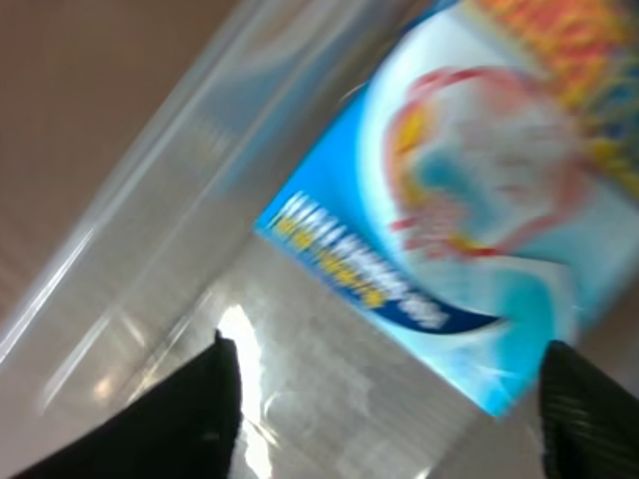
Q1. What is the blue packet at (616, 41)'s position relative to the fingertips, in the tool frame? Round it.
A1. right by 7 centimetres, up by 5 centimetres and forward by 9 centimetres

